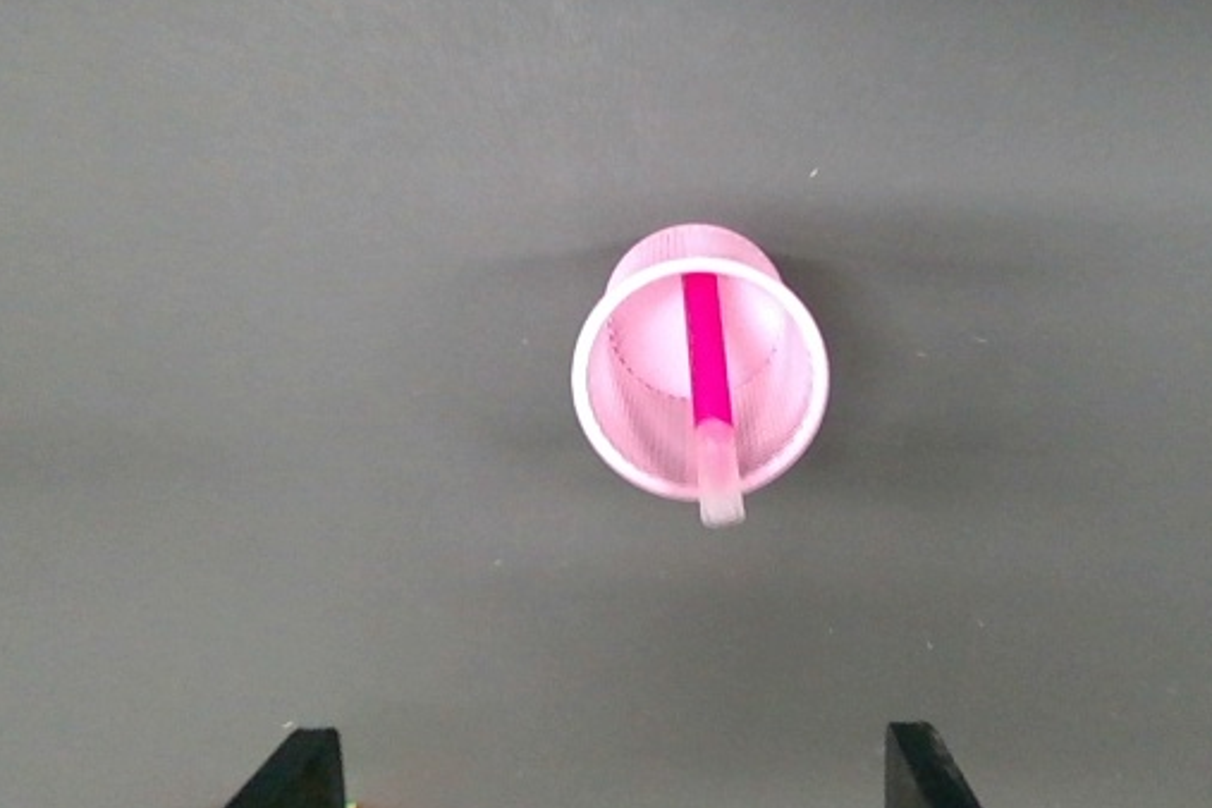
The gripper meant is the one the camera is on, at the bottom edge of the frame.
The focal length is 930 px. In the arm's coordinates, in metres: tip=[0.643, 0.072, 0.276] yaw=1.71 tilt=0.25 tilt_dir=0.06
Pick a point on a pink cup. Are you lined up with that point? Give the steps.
Pink cup: pixel (601, 419)
Going straight down, the gripper lands at: (663, 376)
Error right in the picture ≈ -0.020 m
Error up in the picture ≈ 0.008 m, after correcting for the viewing angle (in raw pixels, the point is below the landing spot)
Picture right, in the arm's axes = (cos(yaw), sin(yaw)) = (cos(1.71), sin(1.71)) = (-0.139, 0.990)
Picture up, in the arm's axes = (-sin(yaw), cos(yaw)) = (-0.990, -0.139)
Move = error right * picture right + error up * picture up = -0.020 * (-0.139, 0.990) + 0.008 * (-0.990, -0.139) = (-0.005, -0.021) m
Goal = tip + move = (0.643, 0.072) + (-0.005, -0.021) = (0.638, 0.051) m
Length of the move = sqrt((-0.005)^2 + (-0.021)^2) = 0.022 m
Lined up (within 0.02 m)? 0.022 >= 0.02, so no
